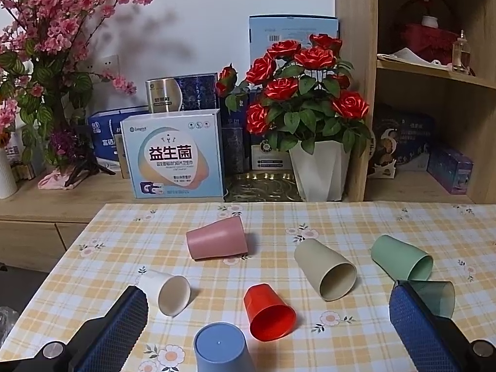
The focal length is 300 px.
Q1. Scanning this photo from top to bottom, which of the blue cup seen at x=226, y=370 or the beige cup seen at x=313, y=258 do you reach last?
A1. the blue cup

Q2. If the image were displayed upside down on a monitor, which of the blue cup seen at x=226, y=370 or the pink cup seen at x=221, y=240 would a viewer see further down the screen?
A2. the pink cup

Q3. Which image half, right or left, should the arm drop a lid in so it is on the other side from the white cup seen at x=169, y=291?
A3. right

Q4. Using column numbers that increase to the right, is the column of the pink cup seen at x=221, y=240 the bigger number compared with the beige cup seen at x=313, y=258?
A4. no

